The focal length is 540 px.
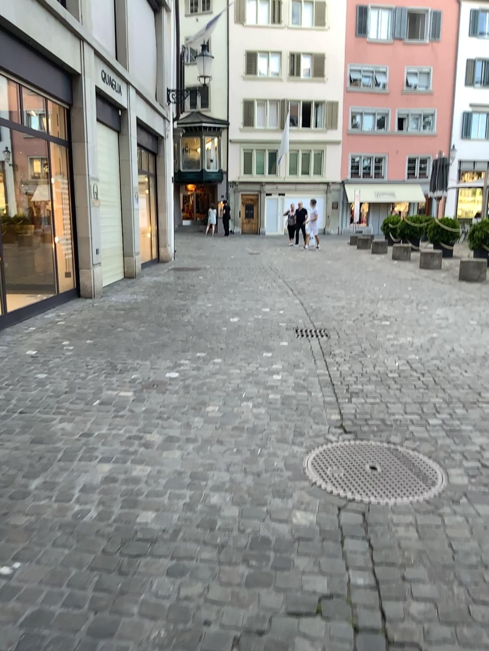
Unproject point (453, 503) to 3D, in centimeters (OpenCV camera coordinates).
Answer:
(96, 85, 248)

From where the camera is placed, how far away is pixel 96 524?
2.25m

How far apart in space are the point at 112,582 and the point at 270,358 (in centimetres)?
314

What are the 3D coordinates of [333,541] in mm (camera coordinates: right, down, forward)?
(362, 899, 2178)

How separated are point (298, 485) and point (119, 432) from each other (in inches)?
45.4

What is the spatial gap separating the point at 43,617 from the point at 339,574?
3.33ft

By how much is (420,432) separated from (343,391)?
0.85 metres

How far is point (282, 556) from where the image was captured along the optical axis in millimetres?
2070

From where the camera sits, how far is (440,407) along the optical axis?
12.2 feet

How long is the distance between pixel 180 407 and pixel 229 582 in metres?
1.82

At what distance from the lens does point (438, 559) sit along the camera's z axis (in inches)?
81.1

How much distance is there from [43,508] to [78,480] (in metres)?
0.27

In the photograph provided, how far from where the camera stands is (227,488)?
2.58 metres

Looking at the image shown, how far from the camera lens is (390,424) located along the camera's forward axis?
3426 mm

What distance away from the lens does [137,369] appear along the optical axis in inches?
175

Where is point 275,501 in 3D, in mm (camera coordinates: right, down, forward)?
(144, 837, 2480)

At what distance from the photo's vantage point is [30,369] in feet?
14.3

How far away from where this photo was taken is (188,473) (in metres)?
2.73
